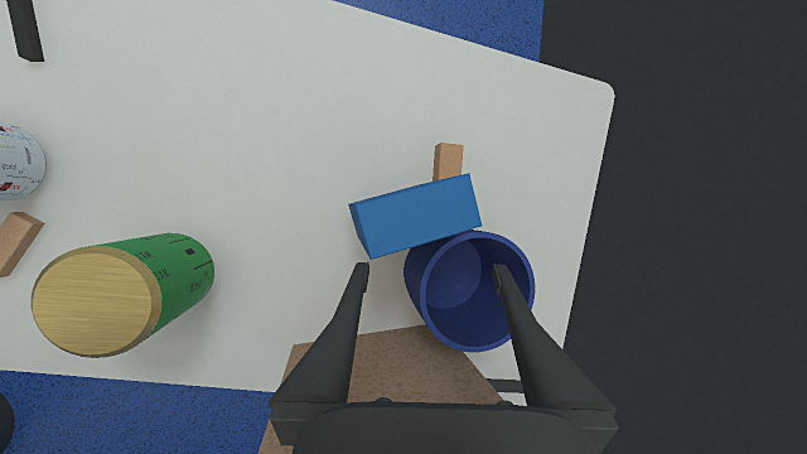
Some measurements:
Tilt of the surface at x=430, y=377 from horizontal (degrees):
90
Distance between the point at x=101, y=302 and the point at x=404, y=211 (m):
0.203
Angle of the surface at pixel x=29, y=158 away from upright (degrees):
0
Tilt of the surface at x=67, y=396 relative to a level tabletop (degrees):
0
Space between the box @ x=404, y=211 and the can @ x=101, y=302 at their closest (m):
0.138
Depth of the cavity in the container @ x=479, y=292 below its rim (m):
0.092
